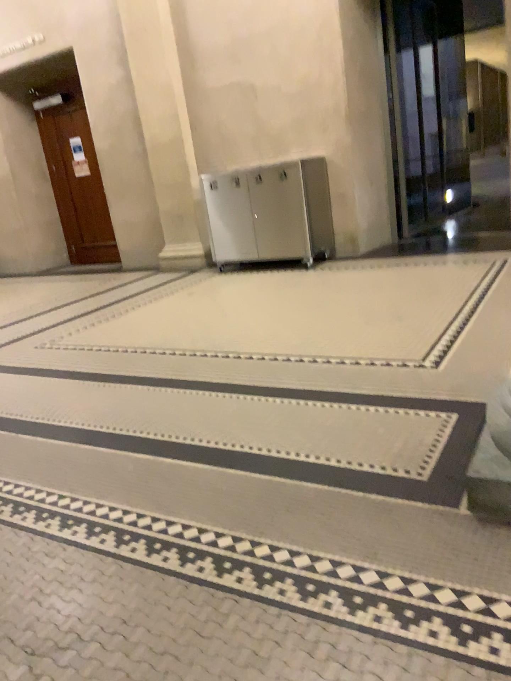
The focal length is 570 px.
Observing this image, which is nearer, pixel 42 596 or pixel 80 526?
pixel 42 596

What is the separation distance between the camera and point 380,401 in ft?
7.84

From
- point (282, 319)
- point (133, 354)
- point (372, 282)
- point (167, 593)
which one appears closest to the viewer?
point (167, 593)

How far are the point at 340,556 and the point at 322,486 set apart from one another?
0.36 m

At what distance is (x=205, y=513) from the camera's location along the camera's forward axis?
1804 millimetres

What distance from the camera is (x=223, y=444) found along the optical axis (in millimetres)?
2225

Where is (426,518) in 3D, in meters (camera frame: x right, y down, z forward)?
(0.49, 0.53, 1.61)

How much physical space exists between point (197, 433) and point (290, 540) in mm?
831

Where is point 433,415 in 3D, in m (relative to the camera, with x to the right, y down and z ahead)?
(0.69, 0.32, 2.19)

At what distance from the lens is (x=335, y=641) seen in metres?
1.24

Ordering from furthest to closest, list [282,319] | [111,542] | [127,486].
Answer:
[282,319] > [127,486] > [111,542]

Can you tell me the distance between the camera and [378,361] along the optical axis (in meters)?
2.84

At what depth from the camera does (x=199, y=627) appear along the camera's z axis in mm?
1338

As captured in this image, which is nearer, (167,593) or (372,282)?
(167,593)

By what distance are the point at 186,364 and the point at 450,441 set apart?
1.68 m

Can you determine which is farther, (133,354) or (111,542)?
(133,354)

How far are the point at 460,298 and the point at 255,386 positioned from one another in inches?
69.6

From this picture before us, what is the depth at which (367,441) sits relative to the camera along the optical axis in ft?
6.82

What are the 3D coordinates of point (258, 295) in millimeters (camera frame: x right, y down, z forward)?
(33, -315, 4727)

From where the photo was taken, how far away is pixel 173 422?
2486 millimetres

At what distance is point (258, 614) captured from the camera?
1.35m

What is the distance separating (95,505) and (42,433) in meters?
0.79

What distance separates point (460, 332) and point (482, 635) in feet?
6.93
